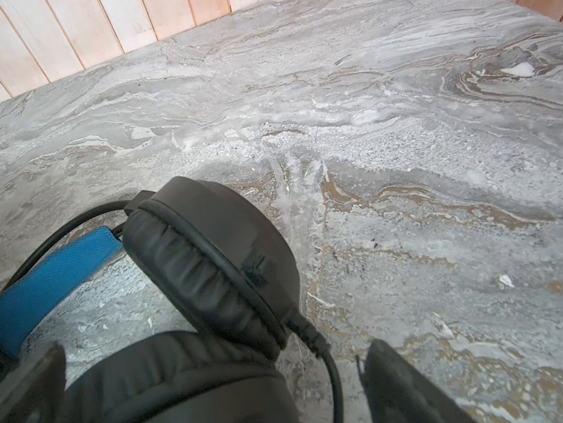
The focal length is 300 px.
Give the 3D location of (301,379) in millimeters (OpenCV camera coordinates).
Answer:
(8, 86, 183)

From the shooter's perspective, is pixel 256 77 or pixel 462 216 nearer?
pixel 462 216

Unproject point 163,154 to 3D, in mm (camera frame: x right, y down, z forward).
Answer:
(-123, -55, 293)

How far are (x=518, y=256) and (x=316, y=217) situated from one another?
0.11m

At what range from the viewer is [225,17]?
45.0 centimetres

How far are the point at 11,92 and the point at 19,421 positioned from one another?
0.62m

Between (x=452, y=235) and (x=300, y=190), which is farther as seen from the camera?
(x=300, y=190)

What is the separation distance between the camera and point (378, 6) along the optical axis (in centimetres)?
39.7

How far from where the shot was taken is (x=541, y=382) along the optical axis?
0.596 feet

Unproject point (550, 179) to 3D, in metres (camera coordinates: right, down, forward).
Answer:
(0.168, -0.022, 0.242)

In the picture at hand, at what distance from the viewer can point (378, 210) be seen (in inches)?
9.39

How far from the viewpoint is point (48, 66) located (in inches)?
17.28

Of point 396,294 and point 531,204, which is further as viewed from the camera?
point 531,204

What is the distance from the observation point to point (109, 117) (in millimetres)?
344

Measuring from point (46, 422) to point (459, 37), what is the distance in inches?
16.41

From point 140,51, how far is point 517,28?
0.46 metres

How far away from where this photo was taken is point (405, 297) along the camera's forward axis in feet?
0.67

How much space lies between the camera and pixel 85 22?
419 mm

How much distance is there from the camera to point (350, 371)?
0.18 m

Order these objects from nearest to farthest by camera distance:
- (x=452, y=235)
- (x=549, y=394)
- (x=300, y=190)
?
(x=549, y=394), (x=452, y=235), (x=300, y=190)

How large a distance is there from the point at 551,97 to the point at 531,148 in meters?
0.06

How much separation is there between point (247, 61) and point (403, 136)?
8.13 inches

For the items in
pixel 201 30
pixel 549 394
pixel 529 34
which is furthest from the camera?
pixel 201 30
